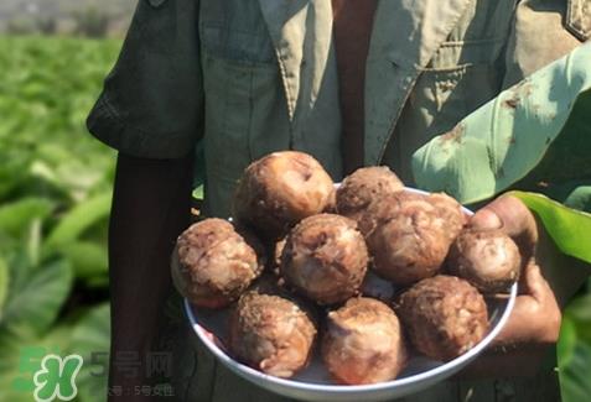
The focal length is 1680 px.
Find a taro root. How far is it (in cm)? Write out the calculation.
Pixel: (281, 192)
Edges: (234, 214), (326, 172)
Size in pixels = √((326 − 234)² + (214 − 172)²) = 101 px
Actual size ≈ 6.8 cm
Distance = focal length × actual size ÷ size in pixels = 1680 × 6.8 ÷ 101 = 113.1 cm
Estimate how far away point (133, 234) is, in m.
1.470
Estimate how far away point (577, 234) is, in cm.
115.0
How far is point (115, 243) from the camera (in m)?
1.483
